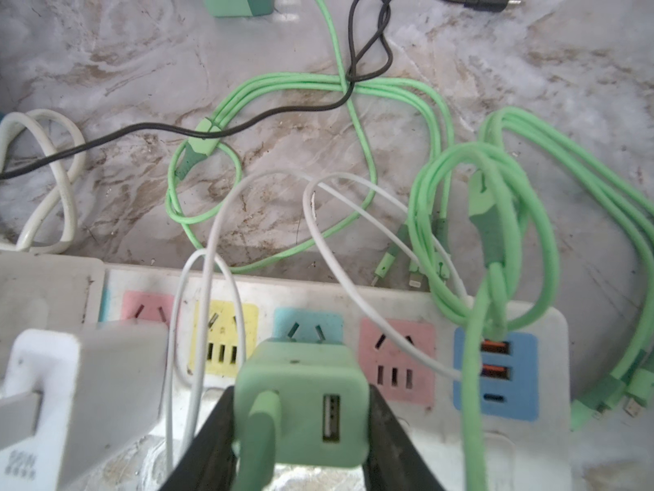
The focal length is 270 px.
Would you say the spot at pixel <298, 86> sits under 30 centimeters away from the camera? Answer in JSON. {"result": true}
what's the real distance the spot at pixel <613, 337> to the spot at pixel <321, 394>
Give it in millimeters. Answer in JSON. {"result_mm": 168}
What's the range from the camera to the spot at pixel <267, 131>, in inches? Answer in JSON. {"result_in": 7.0}
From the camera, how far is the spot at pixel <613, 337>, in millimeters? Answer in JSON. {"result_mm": 158}
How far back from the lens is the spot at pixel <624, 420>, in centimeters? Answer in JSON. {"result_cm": 15.3}
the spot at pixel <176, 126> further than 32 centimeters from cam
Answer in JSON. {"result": false}
